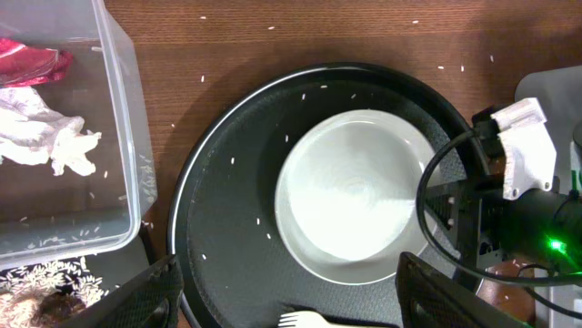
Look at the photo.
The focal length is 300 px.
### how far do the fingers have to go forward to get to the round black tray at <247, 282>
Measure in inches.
6.3 inches.

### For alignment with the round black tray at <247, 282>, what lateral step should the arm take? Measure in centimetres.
Left: 4.7 centimetres.

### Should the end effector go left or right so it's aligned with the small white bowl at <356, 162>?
Right.

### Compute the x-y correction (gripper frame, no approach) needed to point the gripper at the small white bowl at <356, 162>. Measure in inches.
Right: 2.8 inches and down: 2.7 inches.

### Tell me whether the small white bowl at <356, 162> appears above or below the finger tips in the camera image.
Above.

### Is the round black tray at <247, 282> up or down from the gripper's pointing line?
Down.

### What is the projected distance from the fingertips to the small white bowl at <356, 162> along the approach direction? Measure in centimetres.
22.3 centimetres.

